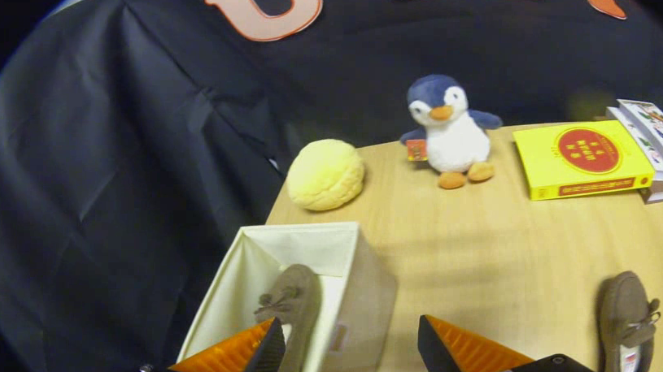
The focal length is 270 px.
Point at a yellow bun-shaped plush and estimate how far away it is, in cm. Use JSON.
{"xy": [326, 172], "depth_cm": 47.5}
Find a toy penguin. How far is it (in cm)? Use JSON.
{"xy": [452, 133], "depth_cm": 40.5}
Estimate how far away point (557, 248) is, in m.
0.307
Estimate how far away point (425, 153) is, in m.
0.468
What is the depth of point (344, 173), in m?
0.480
